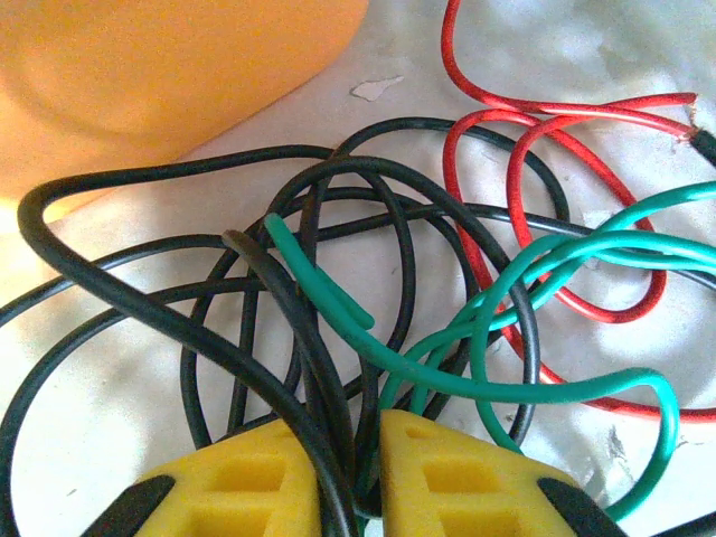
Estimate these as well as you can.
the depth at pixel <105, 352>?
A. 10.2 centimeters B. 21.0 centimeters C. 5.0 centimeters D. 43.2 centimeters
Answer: A. 10.2 centimeters
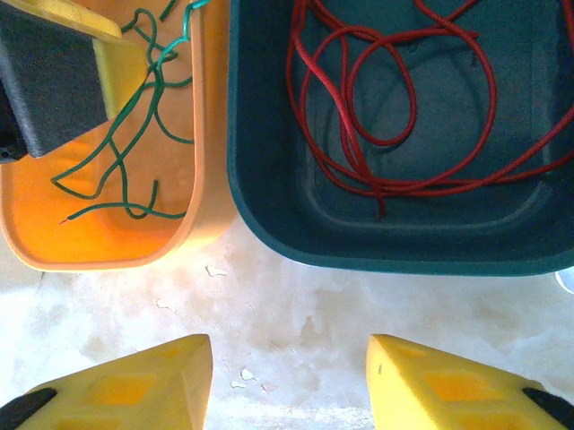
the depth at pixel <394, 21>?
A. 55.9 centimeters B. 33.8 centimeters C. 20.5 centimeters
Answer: C. 20.5 centimeters
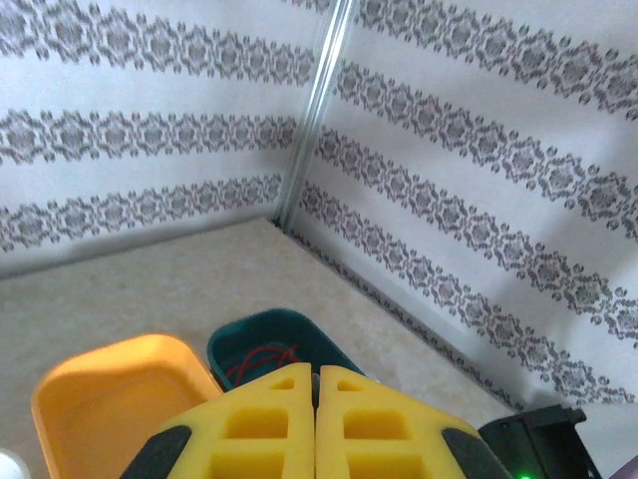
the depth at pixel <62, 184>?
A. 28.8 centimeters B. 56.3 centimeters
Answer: B. 56.3 centimeters
